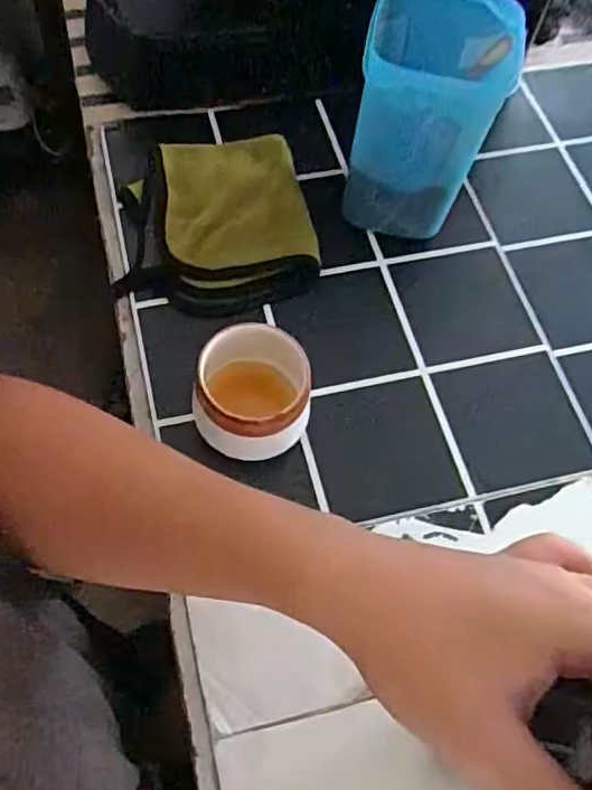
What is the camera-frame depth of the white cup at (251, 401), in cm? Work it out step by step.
Edge pixels: (251, 323), (251, 461)
Physical size across the view ≈ 9.0 cm
Apparent size = 461 - 323 = 138 px
Focal length ≈ 640 px
Distance = focal length * physical size / apparent size = 640 * 9.0 / 138 = 41.7 cm
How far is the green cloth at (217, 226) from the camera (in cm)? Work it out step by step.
Edge pixels: (118, 278), (316, 278)
Physical size across the view ≈ 15.8 cm
Apparent size = 316 - 118 = 198 px
Distance = focal length * physical size / apparent size = 640 * 15.8 / 198 = 51.1 cm
